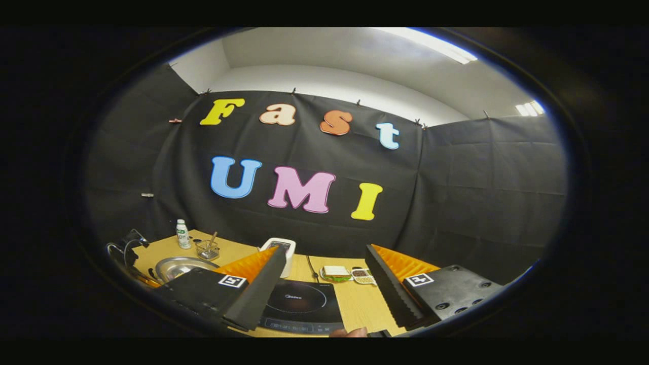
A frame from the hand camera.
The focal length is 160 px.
- If I'm looking through this camera, how far away is point (419,169), in inches?
= 36.4
- For this image, determine the depth of point (249,105). Report lengths in inches.
= 30.5
- Could you estimate how far point (204,243) is from the camera, in inches?
= 25.7
- I'd like the distance from the camera to point (343,285). Report lengths in inches.
= 21.1
- What distance is there between point (260,137) and point (338,172), in inches?
= 20.9
